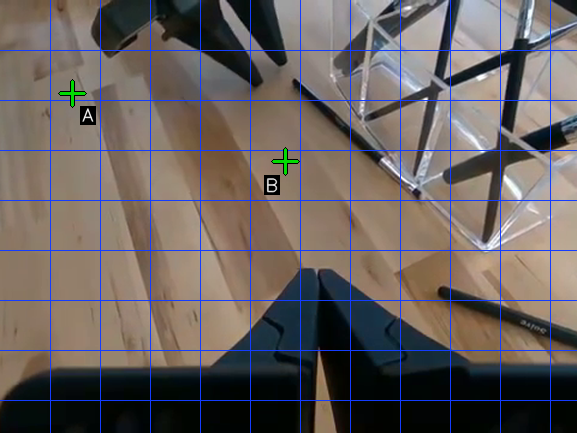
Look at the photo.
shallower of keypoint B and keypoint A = keypoint B
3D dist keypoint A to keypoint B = 0.197 m
